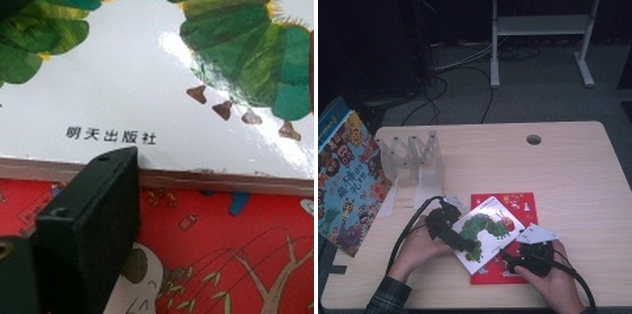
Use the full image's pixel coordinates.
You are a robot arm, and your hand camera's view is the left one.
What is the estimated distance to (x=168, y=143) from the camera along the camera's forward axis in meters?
0.093

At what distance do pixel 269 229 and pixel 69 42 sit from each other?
0.260 ft

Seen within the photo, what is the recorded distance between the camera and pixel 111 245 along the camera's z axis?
74 mm

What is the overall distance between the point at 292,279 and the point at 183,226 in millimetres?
33

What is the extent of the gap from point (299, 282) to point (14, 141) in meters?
0.081

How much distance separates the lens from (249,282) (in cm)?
9.4

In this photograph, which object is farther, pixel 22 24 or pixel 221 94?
pixel 22 24

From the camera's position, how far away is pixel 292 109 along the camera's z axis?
9.3 cm

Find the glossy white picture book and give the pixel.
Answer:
(145, 69)

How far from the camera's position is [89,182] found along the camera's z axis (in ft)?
0.242

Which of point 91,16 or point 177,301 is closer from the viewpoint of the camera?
point 177,301

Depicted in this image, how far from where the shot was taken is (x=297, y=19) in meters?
0.113

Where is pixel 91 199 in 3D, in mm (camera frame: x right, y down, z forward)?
(-11, 7, 68)

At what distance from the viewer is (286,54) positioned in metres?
0.104

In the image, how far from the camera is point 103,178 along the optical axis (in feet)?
0.244

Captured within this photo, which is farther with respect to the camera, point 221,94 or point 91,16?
point 91,16

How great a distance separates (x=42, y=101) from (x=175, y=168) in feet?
0.132

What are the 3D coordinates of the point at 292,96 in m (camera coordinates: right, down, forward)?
(0.037, -0.017, 0.095)
